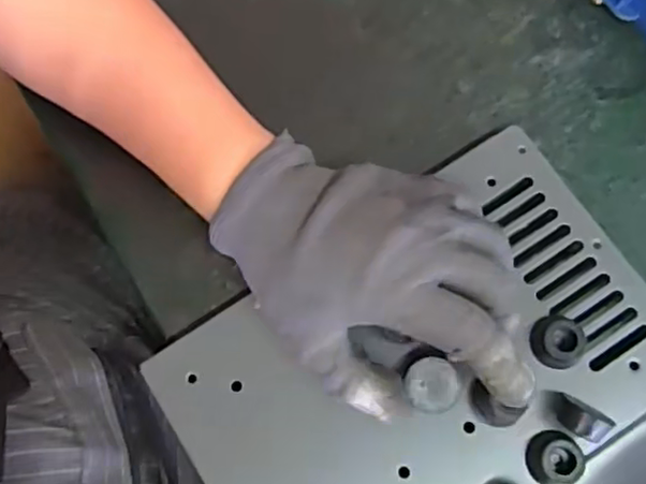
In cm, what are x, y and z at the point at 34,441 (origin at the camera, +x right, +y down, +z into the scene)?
(-14.9, 10.3, 34.6)

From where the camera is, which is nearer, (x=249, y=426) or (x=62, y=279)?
(x=249, y=426)

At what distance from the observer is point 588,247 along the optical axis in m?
0.344

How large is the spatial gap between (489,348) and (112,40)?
8.32 inches

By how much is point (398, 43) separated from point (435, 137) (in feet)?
0.195

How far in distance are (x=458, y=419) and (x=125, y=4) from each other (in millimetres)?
250

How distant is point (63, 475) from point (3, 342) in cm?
7.9

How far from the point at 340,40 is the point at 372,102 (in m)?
0.042

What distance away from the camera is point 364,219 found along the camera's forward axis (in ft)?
0.963

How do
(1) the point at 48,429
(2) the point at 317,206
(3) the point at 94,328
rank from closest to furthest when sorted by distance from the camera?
(2) the point at 317,206 → (1) the point at 48,429 → (3) the point at 94,328

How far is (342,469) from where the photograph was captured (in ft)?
1.058

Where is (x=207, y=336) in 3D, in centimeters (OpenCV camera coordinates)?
(-5.7, 4.7, 33.5)

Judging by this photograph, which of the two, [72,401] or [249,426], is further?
[72,401]

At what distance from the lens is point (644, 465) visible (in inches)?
12.67

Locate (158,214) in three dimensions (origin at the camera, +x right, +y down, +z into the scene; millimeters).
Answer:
(-90, -15, 366)

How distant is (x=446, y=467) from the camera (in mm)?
320

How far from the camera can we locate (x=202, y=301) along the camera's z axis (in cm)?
35.6

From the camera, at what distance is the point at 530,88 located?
37.8 centimetres

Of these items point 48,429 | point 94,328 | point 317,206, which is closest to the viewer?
point 317,206

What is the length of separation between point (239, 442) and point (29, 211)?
0.819 ft

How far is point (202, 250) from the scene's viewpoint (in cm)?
36.1

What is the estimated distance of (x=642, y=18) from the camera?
1.242ft

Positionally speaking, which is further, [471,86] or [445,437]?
[471,86]
